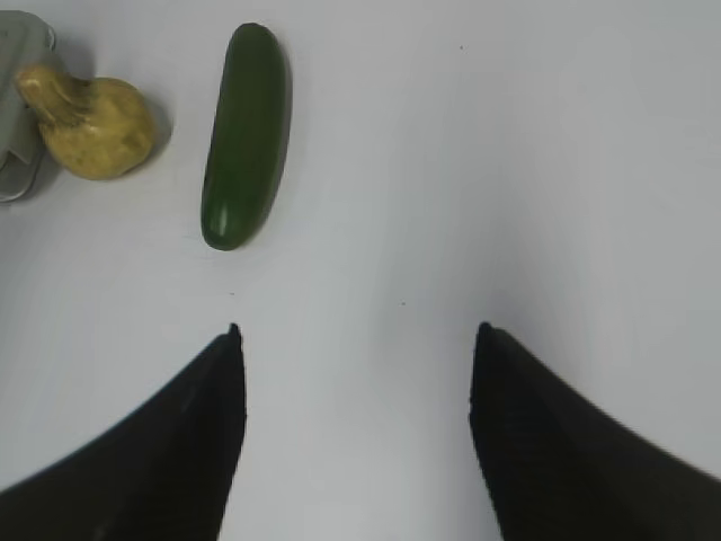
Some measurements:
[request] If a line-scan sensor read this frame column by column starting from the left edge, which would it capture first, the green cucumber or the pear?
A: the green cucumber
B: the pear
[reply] B
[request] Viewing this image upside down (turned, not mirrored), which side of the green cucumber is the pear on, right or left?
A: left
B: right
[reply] B
